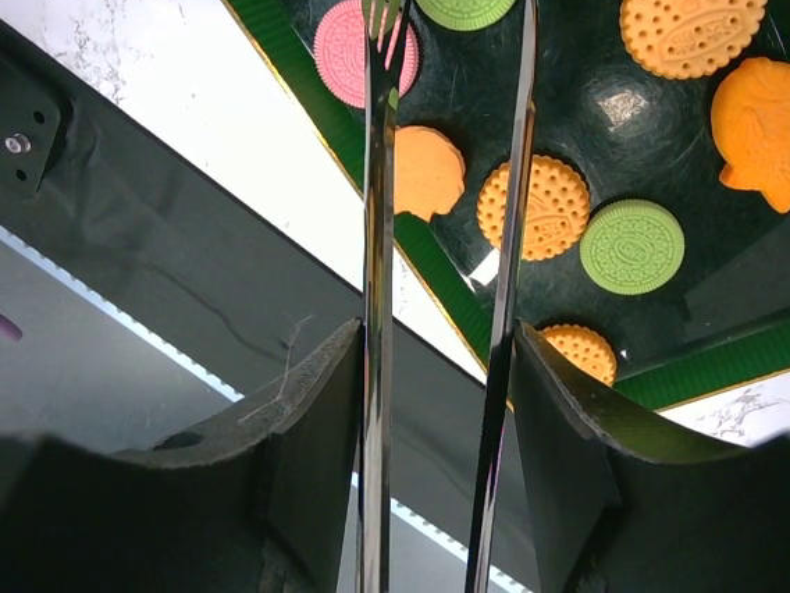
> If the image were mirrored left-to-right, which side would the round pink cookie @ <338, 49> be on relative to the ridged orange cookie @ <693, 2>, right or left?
right
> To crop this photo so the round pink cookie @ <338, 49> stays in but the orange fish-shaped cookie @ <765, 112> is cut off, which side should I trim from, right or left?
right
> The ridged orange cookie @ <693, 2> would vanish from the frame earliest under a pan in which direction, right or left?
left
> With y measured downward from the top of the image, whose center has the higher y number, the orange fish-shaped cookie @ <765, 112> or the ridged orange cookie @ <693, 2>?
the orange fish-shaped cookie
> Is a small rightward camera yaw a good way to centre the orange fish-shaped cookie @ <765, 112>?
yes
